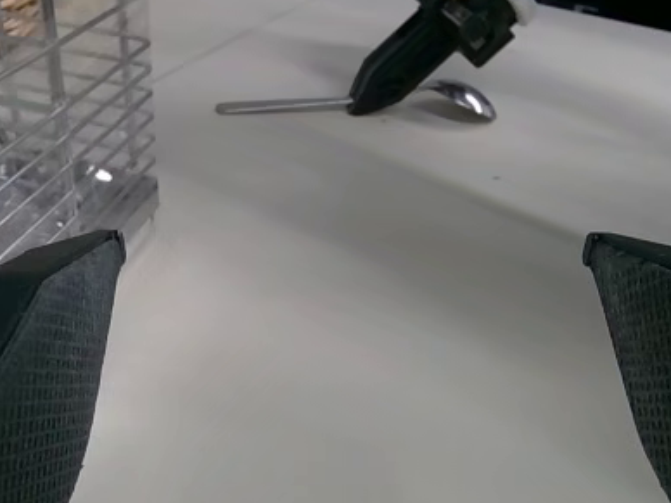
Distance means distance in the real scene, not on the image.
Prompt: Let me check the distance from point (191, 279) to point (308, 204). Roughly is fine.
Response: 77 mm

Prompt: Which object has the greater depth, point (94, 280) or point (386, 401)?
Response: point (386, 401)

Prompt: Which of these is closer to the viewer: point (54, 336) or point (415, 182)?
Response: point (54, 336)

